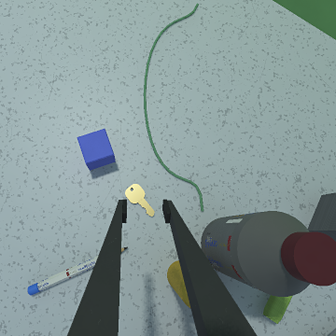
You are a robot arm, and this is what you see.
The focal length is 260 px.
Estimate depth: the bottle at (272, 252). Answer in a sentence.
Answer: Its depth is about 7 inches.
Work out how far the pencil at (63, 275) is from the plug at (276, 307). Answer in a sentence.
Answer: The distance is about 9 inches.
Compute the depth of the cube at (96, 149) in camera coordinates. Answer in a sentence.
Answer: The cube at (96, 149) sits about 10 inches away.
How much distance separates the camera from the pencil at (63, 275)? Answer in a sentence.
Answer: It's about 10 inches away.
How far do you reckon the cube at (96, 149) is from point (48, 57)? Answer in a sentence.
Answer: They're about 6 inches apart.
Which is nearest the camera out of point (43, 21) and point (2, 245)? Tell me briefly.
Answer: Point (2, 245), it seems.
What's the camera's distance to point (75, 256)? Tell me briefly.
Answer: 10 inches or so.
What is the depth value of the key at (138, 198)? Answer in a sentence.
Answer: It's 11 inches away.
